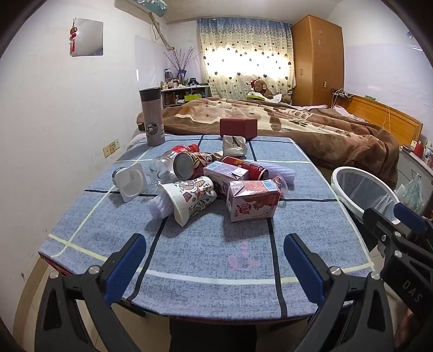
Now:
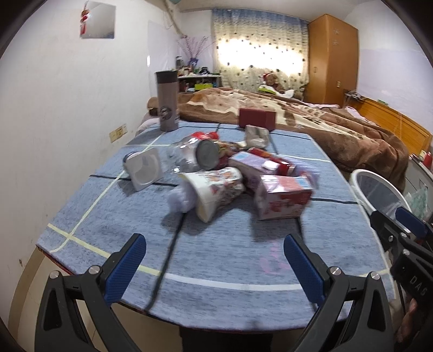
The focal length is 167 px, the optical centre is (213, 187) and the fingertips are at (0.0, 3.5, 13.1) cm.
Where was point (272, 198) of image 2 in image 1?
[239, 201]
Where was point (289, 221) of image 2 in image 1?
[261, 222]
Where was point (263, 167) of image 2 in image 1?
[233, 174]
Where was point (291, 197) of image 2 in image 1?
[257, 199]
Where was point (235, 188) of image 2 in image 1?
[208, 195]
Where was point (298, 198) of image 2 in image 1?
[266, 200]
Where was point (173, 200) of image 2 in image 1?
[153, 208]
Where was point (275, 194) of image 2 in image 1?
[241, 198]
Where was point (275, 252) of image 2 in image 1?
[245, 250]
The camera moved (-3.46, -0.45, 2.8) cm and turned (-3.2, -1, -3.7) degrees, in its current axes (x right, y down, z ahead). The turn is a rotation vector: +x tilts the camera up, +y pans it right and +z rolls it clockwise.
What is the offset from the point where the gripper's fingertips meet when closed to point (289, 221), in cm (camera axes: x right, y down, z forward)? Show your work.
Match in image 1: (261, 222)
Lens distortion: too large to triangulate
Depth ≈ 21.4 cm
Right of the camera ≈ 10.6 cm
Down from the camera ≈ 4.8 cm
Offset = (right, down, depth) - fingertips = (10.6, 4.8, 21.4) - (0.0, 3.5, 13.1) = (10.6, 1.3, 8.3) cm
Would the fingertips close on that exact spot? no
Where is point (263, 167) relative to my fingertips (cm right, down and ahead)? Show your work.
Match in image 1: (233, 174)
Lens distortion: too large to triangulate
Depth ≈ 22.9 cm
Right of the camera ≈ 7.1 cm
Down from the camera ≈ -2.8 cm
Offset = (right, down, depth) - fingertips = (7.1, -2.8, 22.9) - (0.0, 3.5, 13.1) = (7.1, -6.3, 9.8) cm
Would the fingertips close on that exact spot? no
